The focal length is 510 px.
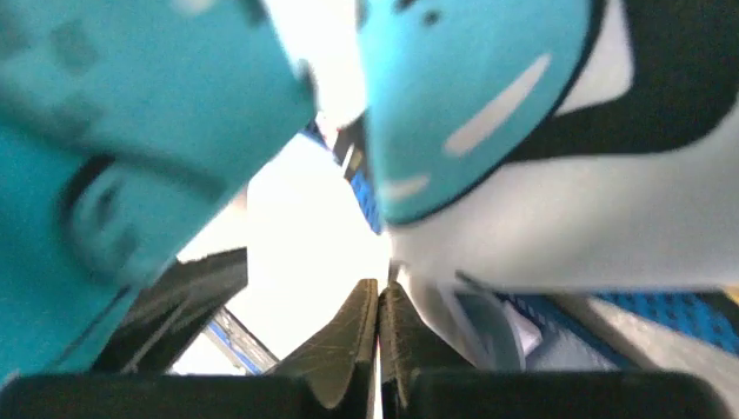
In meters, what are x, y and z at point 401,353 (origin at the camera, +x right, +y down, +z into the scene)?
(0.006, 0.025, 0.087)

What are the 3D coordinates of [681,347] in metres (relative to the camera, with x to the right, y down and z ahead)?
(0.065, 0.029, 0.102)

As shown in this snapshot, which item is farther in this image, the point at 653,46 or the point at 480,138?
the point at 480,138

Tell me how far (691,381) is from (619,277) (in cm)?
7.7

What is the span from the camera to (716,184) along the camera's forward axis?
0.081m

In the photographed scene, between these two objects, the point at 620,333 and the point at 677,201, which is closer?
the point at 677,201

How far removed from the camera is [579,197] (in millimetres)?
99

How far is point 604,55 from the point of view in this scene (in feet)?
0.270

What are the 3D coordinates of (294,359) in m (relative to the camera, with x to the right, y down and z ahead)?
(-0.013, 0.026, 0.086)

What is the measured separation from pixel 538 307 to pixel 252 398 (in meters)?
0.104

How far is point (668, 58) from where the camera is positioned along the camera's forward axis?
0.248ft

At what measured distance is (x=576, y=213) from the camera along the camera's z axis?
0.334 feet

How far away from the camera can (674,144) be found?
0.268 ft

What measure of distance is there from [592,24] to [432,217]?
59 mm

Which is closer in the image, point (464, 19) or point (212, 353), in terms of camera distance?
point (464, 19)

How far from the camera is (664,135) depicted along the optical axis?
8.2cm

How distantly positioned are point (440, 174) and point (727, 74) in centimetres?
5.9

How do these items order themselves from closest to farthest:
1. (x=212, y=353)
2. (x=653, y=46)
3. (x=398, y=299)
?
(x=653, y=46), (x=398, y=299), (x=212, y=353)

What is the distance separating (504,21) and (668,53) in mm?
28

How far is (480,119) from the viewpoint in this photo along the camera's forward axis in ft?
0.339

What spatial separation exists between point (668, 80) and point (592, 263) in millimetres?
43

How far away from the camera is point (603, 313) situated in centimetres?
11.3

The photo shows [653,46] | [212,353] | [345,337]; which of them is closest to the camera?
[653,46]
